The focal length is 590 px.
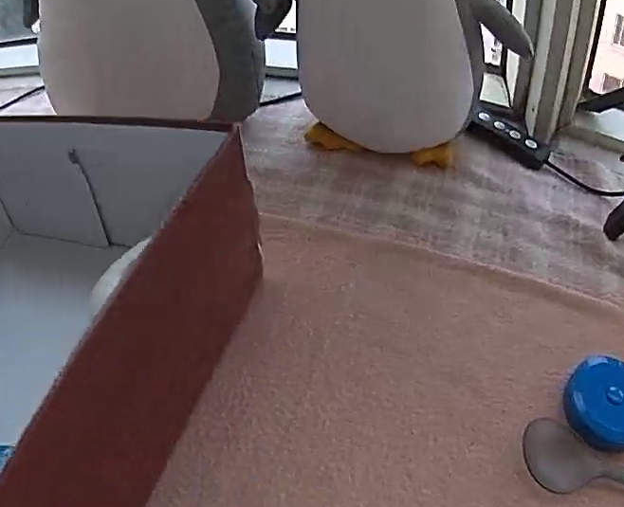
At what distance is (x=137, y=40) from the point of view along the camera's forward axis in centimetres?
37.7

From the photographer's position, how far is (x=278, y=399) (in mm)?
278

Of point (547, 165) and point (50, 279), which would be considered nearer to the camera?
point (50, 279)

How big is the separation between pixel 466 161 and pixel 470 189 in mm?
32

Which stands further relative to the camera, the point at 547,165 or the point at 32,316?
the point at 547,165

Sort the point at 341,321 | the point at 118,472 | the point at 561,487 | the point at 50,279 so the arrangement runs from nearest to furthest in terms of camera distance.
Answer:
the point at 118,472
the point at 561,487
the point at 341,321
the point at 50,279

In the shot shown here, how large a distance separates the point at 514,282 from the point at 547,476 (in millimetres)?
123

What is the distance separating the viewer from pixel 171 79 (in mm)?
396

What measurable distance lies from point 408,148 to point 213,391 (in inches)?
8.61

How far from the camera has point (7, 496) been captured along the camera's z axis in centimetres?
14.5

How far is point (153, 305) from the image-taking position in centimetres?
21.7

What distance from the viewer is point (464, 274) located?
33.4 centimetres

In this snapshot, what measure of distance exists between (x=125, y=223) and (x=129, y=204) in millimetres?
19

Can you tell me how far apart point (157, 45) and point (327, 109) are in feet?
0.403

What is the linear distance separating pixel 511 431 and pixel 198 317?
159 millimetres

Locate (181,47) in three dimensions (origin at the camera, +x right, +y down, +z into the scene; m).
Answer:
(-0.082, -0.146, 0.383)

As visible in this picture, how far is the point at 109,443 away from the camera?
0.655ft

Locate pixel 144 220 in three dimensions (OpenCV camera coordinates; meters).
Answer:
(-0.096, -0.022, 0.332)

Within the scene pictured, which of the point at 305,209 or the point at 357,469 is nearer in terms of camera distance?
the point at 357,469

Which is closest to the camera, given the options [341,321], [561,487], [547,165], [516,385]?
[561,487]

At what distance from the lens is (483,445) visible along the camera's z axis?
25.9 centimetres

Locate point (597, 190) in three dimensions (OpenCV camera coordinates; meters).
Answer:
(0.206, -0.057, 0.390)

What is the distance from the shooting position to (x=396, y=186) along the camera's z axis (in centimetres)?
39.4
